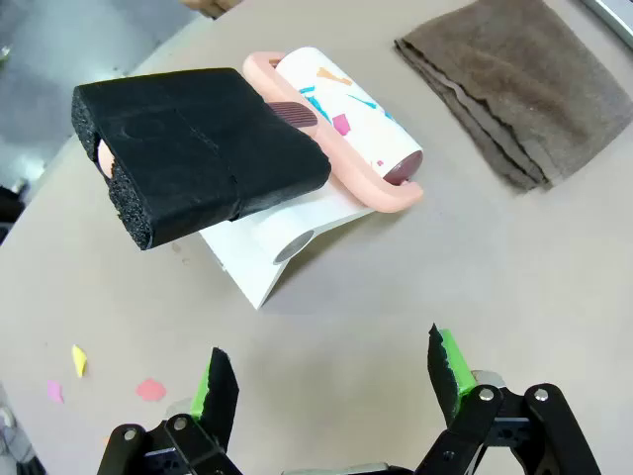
Input: Is the surface at (380, 201) nearer the camera than the black foam handle at (198, 149), or is it the reverse?
Output: black foam handle at (198, 149)
Input: Depth of the lint roller at (347, 110) from the viewer? Give it in inches.
Output: 7.3
Input: Tell me the distance from the camera to the surface at (535, 142). Give it in inches.
Output: 8.7
Input: For this photo, is the surface at (61, 220) or the surface at (462, 151) closer to the camera?
Output: surface at (462, 151)
Input: hey which is further back, the surface at (499, 99) or the surface at (467, 402)
Output: surface at (499, 99)
Input: Tell me the distance from the camera to the surface at (473, 449). Give it in inches.
Output: 2.8
Input: Distance, the lint roller at (347, 110) to the black foam handle at (198, 149)? Give it in inches.
Output: 4.0
